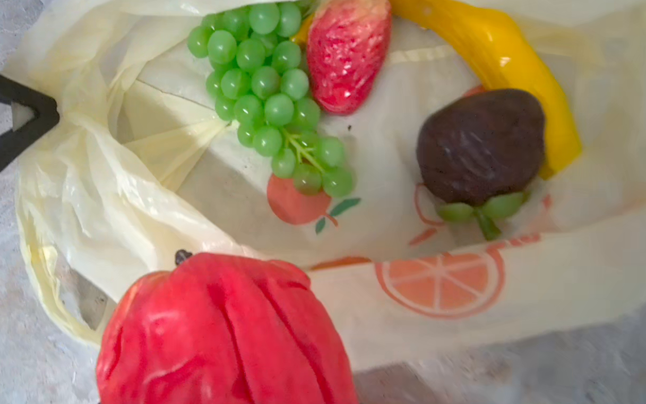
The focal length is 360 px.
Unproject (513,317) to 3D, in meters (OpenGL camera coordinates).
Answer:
(0.076, -0.046, -0.176)

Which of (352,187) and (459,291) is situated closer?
(459,291)

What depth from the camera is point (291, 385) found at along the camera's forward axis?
7.0cm

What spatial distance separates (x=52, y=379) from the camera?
0.21 metres

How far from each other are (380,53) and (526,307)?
14.9 centimetres

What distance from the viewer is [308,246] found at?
0.24 metres

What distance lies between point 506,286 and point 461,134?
74mm

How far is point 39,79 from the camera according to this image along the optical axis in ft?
0.57

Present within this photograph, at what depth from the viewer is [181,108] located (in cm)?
25.3

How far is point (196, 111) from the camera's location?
0.25 m

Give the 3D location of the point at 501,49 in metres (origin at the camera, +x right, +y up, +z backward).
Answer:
(0.099, 0.084, -0.250)

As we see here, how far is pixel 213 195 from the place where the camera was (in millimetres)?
242

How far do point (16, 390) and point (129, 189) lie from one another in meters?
0.17

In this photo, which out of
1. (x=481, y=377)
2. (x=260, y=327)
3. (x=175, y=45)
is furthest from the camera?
(x=175, y=45)

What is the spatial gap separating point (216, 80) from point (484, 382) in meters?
0.24

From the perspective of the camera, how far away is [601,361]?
0.24 meters

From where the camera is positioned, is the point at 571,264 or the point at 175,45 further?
the point at 175,45

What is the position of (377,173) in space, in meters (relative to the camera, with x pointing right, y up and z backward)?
(0.031, 0.016, -0.250)

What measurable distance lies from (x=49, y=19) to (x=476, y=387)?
29.8cm

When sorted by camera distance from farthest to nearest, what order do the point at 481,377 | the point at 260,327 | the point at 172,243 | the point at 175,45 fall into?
the point at 175,45, the point at 481,377, the point at 172,243, the point at 260,327

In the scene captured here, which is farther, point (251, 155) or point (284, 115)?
point (251, 155)

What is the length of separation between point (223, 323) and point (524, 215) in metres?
0.19

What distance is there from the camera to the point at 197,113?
0.25 meters
